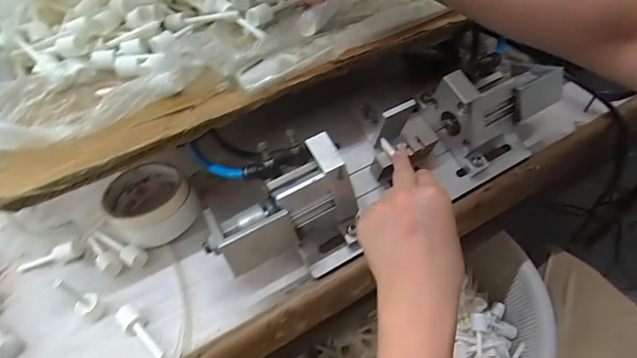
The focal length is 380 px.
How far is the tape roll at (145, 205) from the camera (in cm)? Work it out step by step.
Edge pixels: (113, 227), (185, 176)
Physical size: about 9.6 cm
Size in the image = sqrt((185 - 113)^2 + (227 - 176)^2) = 88 px
Distance = focal length * physical size / size in the image = 380 * 9.6 / 88 = 41.5 cm
